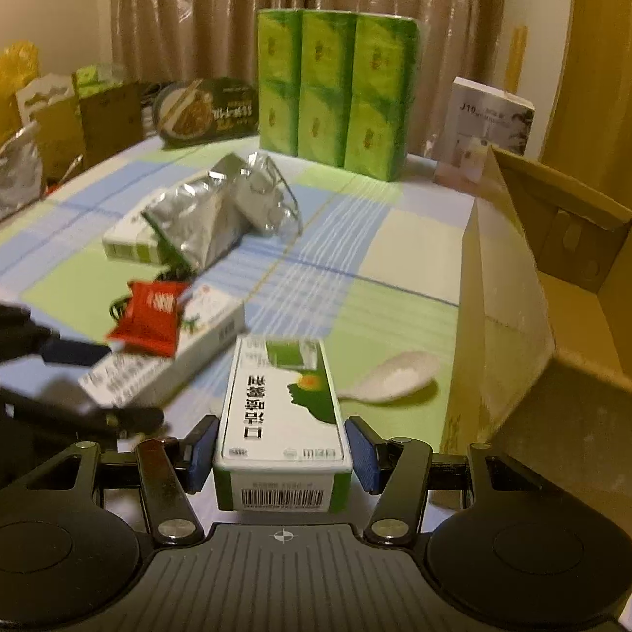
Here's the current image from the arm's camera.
From the open cardboard box at pixel (576, 311), how far is the green-and-white box at pixel (282, 413), in centimetres? Answer in JSON.
Answer:
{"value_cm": 38.7}
What's the minimum gripper opening that fits around the green-and-white box at pixel (282, 413), in centimetres? Answer in JSON.
Answer:
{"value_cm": 4.4}
I'd like the distance from the camera to the green-and-white box at pixel (282, 413). Give it in centimetres. Answer in JSON.
Answer:
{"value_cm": 13.3}
